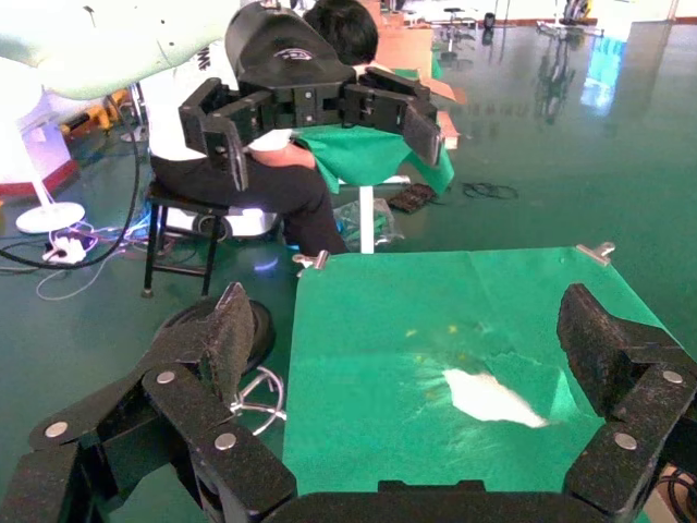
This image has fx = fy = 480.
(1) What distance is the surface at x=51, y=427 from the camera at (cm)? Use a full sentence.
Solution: In this image, the depth of the surface at x=51, y=427 is roughly 8.9cm.
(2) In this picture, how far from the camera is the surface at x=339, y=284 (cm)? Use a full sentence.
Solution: Judging by eye, the surface at x=339, y=284 is 86.3cm from the camera.
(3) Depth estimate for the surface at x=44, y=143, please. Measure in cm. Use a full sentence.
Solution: The distance between the lens and the surface at x=44, y=143 is 276.3cm.
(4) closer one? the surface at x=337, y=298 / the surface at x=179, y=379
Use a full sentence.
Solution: Of the surface at x=337, y=298 and the surface at x=179, y=379, nearest the camera position is the surface at x=179, y=379.
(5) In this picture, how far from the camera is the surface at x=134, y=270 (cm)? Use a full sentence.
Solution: From the lens, the surface at x=134, y=270 is about 215.1cm away.
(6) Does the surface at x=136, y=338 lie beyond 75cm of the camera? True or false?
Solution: true
